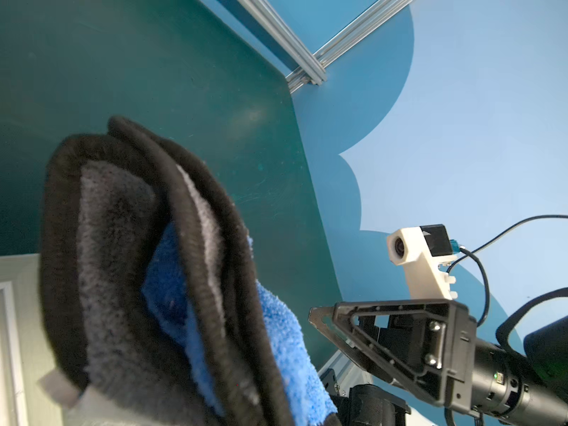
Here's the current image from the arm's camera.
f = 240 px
<question>How far does the camera sit from point (0,321)? Roughly is fine.</question>
<answer>15 centimeters.</answer>
<question>Compare point (181,91) with point (420,62): which one is closer to the camera?</question>
<answer>Point (181,91).</answer>
<question>Report the depth value at point (478,108). Roughly is fine.</question>
<answer>51 centimeters.</answer>
<question>Give the depth of point (194,33) relative to the camera. Roughly is fine.</question>
<answer>40 centimeters.</answer>
<question>How far away from the viewer does point (282,367) sit? Roughly is fine.</question>
<answer>7 centimeters.</answer>
